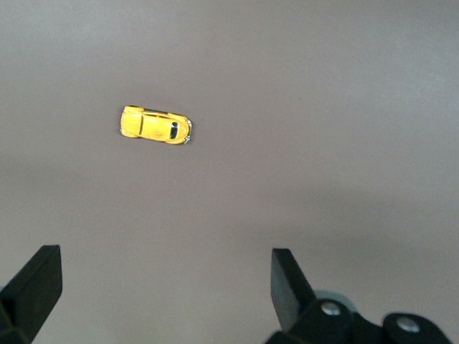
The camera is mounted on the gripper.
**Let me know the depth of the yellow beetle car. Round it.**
54 centimeters

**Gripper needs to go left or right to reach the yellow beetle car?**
left

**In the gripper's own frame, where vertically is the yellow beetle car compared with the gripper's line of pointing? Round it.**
2 centimeters up

